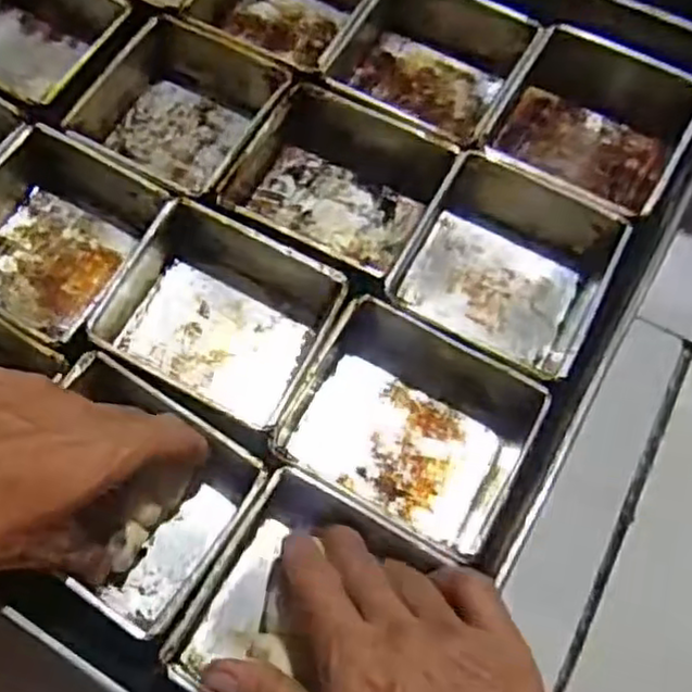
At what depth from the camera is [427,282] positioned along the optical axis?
17.32 inches

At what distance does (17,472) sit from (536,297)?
307 mm

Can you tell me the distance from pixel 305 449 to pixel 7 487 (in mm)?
175

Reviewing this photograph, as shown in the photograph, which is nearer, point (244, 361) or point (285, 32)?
point (244, 361)

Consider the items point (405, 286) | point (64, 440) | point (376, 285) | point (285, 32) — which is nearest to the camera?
point (64, 440)

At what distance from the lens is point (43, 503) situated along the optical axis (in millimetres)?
259

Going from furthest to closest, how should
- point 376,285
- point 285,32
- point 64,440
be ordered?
point 285,32 → point 376,285 → point 64,440

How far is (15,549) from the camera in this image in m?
0.254

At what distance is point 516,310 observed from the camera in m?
0.442

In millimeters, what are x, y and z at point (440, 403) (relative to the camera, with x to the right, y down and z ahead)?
(48, 32, 411)

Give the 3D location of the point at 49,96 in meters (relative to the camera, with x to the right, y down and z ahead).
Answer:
(-0.175, -0.148, 0.410)

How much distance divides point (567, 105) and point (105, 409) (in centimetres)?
36.8

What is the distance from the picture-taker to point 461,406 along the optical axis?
0.412 m

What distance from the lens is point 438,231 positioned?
18.04 inches

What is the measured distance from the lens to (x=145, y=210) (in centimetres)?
40.6

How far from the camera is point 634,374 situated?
20.78 inches

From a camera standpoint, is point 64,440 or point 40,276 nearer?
point 64,440

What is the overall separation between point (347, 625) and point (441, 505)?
119 mm

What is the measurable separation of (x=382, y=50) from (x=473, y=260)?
0.169 metres

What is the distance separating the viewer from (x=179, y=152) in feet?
1.497

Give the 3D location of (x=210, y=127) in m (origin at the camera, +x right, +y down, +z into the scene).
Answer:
(-0.089, -0.141, 0.469)

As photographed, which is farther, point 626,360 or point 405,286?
point 626,360

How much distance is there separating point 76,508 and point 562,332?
0.938 feet
